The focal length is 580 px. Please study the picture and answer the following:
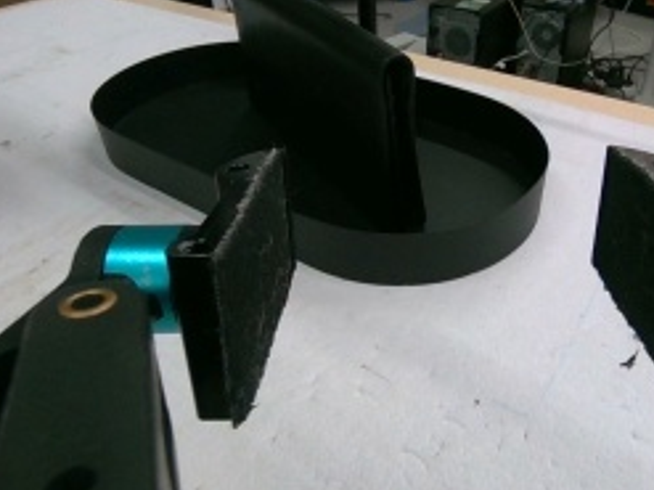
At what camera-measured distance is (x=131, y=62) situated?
50.9 centimetres

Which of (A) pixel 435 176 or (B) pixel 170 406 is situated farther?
(A) pixel 435 176

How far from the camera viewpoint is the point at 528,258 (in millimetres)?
267

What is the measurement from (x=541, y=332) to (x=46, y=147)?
0.330m

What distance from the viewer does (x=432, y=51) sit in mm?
1717

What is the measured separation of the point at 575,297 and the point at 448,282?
0.185 feet

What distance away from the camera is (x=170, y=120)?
411 millimetres

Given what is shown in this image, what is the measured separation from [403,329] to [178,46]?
15.83 inches

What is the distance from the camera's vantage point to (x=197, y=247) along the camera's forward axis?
8.1 centimetres

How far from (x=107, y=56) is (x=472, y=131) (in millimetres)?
344

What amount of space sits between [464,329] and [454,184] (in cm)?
11.2

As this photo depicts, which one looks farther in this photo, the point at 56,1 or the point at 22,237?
the point at 56,1

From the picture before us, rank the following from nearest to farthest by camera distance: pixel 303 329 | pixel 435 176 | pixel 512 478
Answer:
pixel 512 478
pixel 303 329
pixel 435 176

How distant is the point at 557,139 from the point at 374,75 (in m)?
0.176

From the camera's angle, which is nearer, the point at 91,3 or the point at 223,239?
the point at 223,239

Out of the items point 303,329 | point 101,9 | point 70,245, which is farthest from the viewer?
point 101,9

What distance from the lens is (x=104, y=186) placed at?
349mm

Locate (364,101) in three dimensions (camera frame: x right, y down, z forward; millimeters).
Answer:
(17, -63, 252)

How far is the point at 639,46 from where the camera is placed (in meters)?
2.090

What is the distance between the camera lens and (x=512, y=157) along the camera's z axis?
32.9cm

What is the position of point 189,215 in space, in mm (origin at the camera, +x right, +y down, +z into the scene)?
(-72, -16, 317)

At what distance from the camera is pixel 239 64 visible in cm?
44.4

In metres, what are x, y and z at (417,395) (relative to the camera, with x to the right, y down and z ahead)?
(0.034, 0.056, 0.214)
